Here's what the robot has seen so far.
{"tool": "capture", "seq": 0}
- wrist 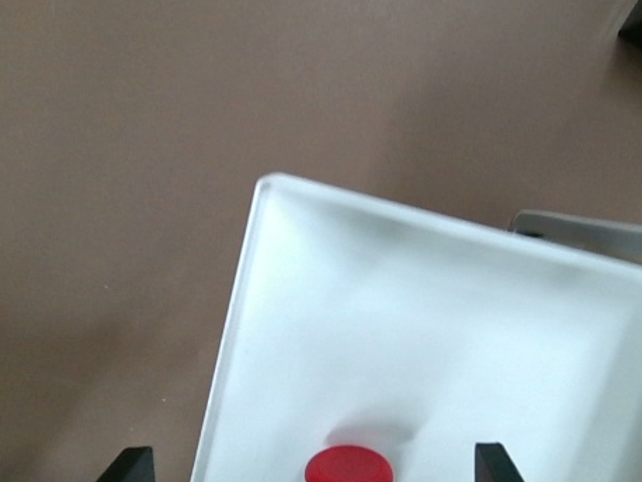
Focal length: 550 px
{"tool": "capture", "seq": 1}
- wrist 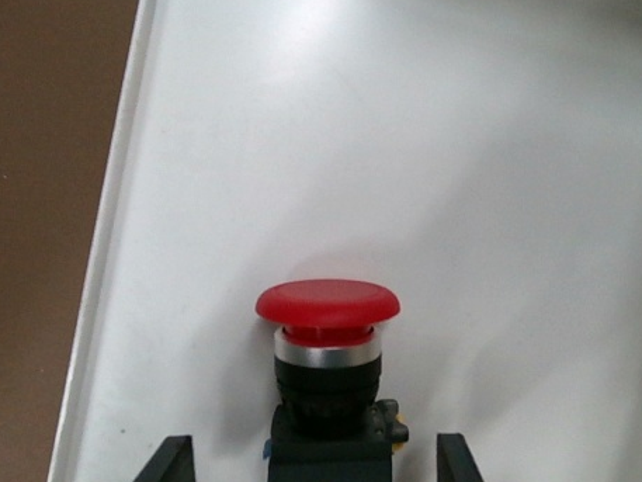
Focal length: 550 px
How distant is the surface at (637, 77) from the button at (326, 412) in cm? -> 13.8 centimetres
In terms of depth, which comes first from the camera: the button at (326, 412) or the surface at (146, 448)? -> the button at (326, 412)
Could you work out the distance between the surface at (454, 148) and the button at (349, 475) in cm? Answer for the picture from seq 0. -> 23.9 centimetres
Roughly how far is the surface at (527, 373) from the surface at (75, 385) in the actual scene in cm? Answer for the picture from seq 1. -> 14.1 centimetres
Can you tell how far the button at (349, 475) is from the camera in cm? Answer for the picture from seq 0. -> 23.1 centimetres
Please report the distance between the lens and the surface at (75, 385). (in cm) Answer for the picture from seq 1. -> 16.7 centimetres
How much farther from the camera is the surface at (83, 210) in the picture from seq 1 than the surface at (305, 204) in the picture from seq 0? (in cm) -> 7.5 centimetres
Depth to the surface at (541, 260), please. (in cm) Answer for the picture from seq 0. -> 23.6 centimetres
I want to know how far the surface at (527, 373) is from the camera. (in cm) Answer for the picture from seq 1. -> 17.1 centimetres
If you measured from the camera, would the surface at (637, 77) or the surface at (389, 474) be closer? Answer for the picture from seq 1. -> the surface at (389, 474)
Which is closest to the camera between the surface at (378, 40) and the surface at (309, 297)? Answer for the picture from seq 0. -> the surface at (309, 297)
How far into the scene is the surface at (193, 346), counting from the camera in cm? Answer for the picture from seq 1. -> 16.9 centimetres
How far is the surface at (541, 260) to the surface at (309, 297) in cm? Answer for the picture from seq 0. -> 10.5 centimetres
